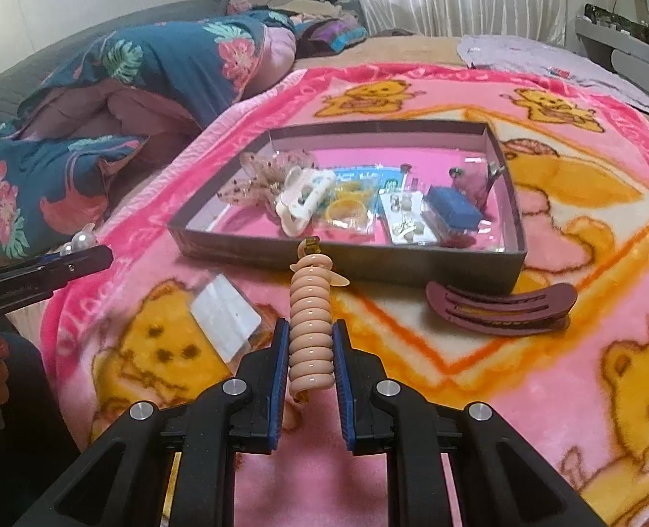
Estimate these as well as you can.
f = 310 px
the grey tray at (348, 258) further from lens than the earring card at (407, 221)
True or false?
false
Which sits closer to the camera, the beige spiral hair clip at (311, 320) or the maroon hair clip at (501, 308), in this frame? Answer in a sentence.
Weighing the beige spiral hair clip at (311, 320) against the maroon hair clip at (501, 308) for camera distance, the nearer is the beige spiral hair clip.
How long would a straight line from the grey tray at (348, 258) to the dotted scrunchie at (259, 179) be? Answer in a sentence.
The estimated distance from the dotted scrunchie at (259, 179) to the grey tray at (348, 258) is 15.6 centimeters.
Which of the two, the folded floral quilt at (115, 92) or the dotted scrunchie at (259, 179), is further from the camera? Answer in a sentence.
Comparing the folded floral quilt at (115, 92) with the dotted scrunchie at (259, 179), the object at greater depth is the folded floral quilt.
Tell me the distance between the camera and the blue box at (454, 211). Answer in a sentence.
The blue box at (454, 211) is at a depth of 20.7 centimeters.
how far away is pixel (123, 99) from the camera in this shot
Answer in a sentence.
The camera depth at pixel (123, 99) is 48.3 centimeters.
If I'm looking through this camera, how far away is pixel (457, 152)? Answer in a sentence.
Along the camera's viewing axis, pixel (457, 152) is 32.4 centimeters out.
